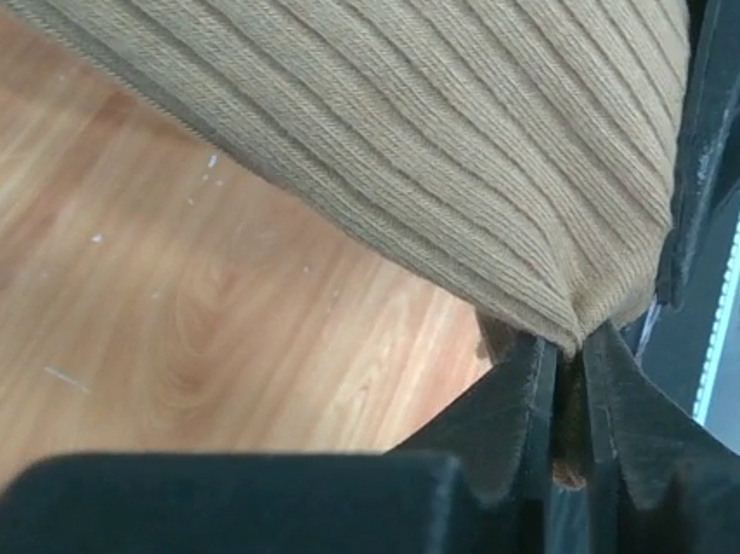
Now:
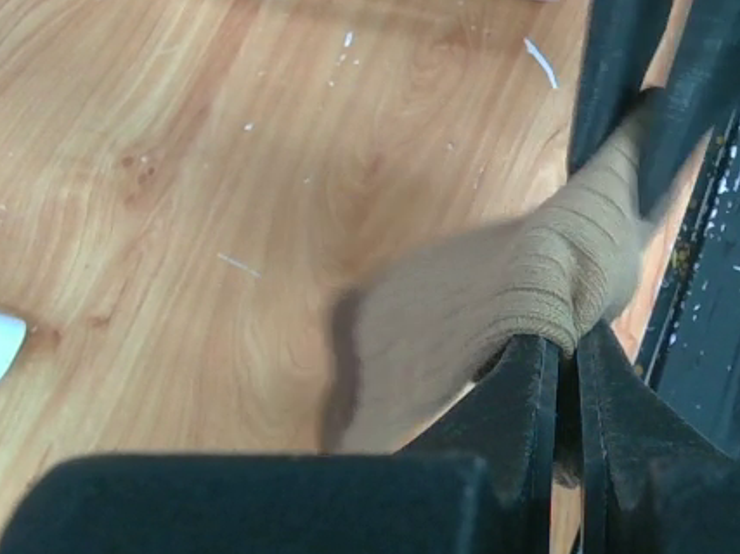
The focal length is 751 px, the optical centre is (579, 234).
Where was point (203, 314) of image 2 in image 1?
[20, 432]
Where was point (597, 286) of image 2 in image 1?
moved
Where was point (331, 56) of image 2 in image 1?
[194, 175]
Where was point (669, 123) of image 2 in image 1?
moved
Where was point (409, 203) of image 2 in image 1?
[260, 323]
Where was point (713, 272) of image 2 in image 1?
hidden
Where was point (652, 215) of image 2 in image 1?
moved
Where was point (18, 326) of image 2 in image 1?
out of view
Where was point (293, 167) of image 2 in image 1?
[141, 281]
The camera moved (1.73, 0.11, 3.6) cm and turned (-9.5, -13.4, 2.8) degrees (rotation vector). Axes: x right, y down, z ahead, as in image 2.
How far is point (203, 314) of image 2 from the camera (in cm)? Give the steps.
In image 1: (20, 432)
Lens distortion: too large to triangulate
Depth by eye ≈ 36.2 cm
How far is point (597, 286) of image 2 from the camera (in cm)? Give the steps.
In image 1: it moved, so can't triangulate
Depth by eye ≈ 13.1 cm
